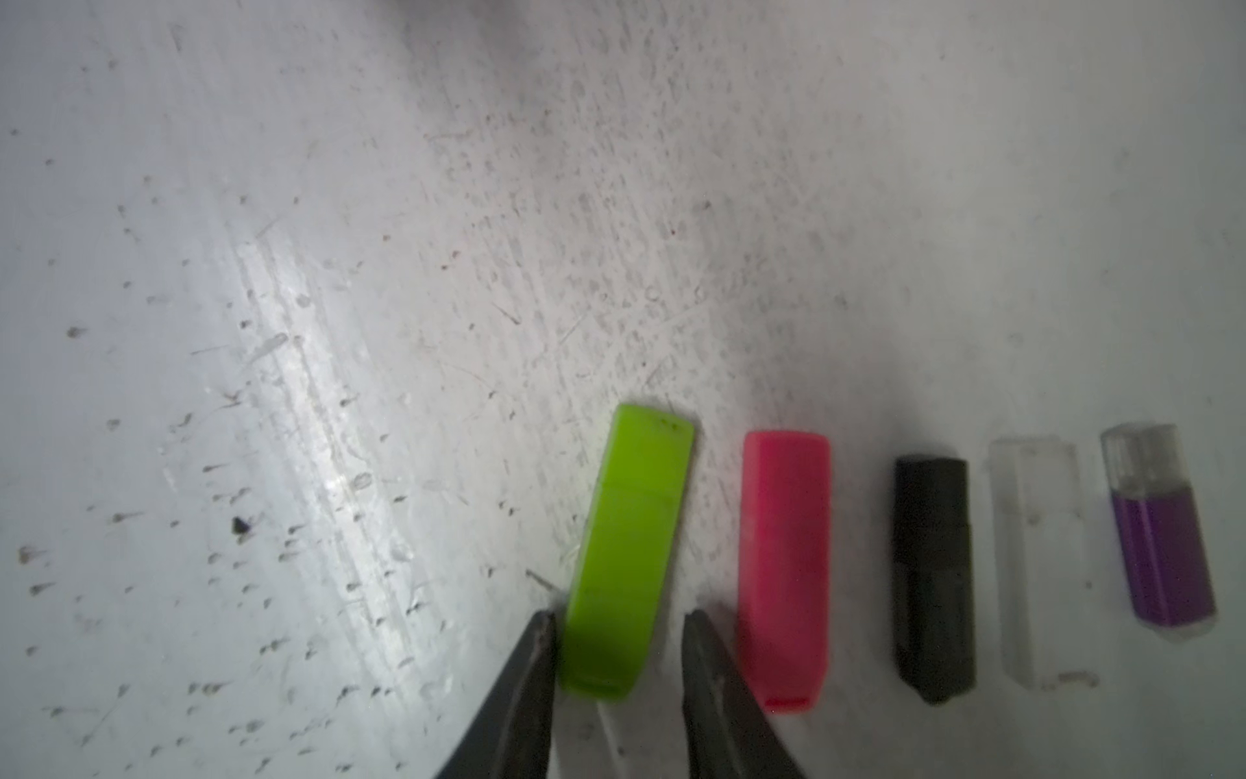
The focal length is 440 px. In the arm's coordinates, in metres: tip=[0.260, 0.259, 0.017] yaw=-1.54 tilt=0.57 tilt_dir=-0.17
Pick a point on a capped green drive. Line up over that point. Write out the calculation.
Capped green drive: at (631, 545)
Where the gripper would land: (621, 635)
Offset right in the image: about 0.002 m
Offset up in the image: about 0.019 m
Image right, in the arm's axes = (cos(yaw), sin(yaw)) = (cos(-1.54), sin(-1.54)) = (0.031, -1.000)
Image up, in the arm's axes = (-sin(yaw), cos(yaw)) = (1.000, 0.031)
Move = offset right * image right + offset up * image up = 0.002 * (0.031, -1.000) + 0.019 * (1.000, 0.031) = (0.019, -0.001) m
Target = tip + move = (0.260, 0.259) + (0.019, -0.001) = (0.279, 0.258) m
Length of the move = sqrt(0.019^2 + (-0.001)^2) = 0.019 m
Lined up to begin with (within 0.02 m)? 0.019 < 0.02, so yes
